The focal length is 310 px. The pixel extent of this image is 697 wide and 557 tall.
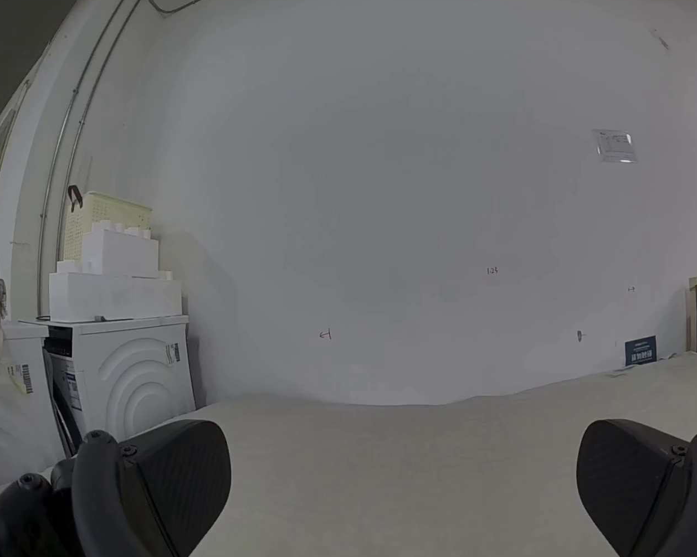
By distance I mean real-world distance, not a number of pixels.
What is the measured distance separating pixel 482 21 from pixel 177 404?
2.18 meters

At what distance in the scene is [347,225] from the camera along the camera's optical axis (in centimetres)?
119.4

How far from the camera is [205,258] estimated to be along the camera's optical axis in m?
1.36

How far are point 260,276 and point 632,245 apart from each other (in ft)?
5.07

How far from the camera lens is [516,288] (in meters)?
1.02

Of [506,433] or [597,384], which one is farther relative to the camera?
[597,384]

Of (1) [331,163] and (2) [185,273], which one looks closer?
(1) [331,163]

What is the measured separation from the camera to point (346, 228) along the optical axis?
1.20 meters

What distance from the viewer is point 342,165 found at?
1213 mm

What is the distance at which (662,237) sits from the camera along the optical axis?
857mm

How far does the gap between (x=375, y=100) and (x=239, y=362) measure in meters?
1.25

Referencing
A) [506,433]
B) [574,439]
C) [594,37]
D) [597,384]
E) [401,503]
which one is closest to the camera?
[401,503]

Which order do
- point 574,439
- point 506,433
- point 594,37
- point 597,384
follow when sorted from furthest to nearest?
point 594,37 → point 597,384 → point 506,433 → point 574,439

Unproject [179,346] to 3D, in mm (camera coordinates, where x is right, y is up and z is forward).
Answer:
(-693, -272, 1157)

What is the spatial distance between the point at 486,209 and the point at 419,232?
27.2 cm

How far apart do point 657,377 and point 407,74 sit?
1.56m

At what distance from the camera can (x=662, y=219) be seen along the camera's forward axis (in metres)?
0.86

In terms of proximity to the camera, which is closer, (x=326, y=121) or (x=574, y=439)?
(x=574, y=439)

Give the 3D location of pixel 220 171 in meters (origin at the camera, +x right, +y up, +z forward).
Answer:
(-0.615, 0.489, 1.365)

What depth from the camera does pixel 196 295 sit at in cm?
135.9

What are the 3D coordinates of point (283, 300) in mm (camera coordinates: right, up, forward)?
(-259, -89, 1243)

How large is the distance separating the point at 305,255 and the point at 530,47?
1419mm

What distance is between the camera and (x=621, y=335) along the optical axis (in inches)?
35.39
